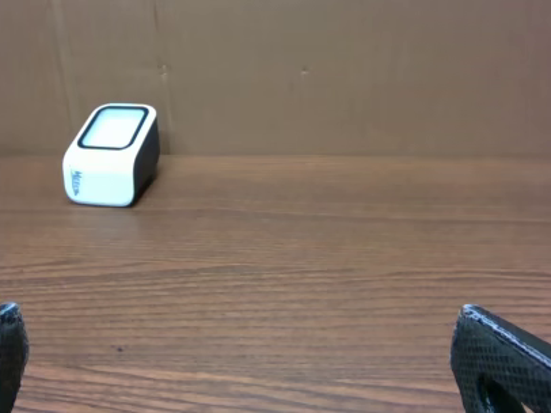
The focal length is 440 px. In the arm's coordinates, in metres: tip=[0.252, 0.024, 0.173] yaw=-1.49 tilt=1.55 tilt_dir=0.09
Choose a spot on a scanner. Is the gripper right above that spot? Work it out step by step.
Scanner: at (111, 155)
Going straight down, the gripper lands: below the image
Gap right in the image ≈ -0.152 m
Gap up in the image ≈ 0.383 m
Image right, in the arm's axes = (cos(yaw), sin(yaw)) = (cos(-1.49), sin(-1.49)) = (0.081, -0.997)
Image up, in the arm's axes = (-sin(yaw), cos(yaw)) = (0.997, 0.081)
Move = gap right * image right + gap up * image up = -0.152 * (0.081, -0.997) + 0.383 * (0.997, 0.081) = (0.370, 0.183) m
New position = tip + move = (0.252, 0.024) + (0.370, 0.183) = (0.622, 0.207) m
Length of the move = sqrt(0.370^2 + 0.183^2) = 0.413 m
Lined up (within 0.02 m)? 0.413 >= 0.02, so no
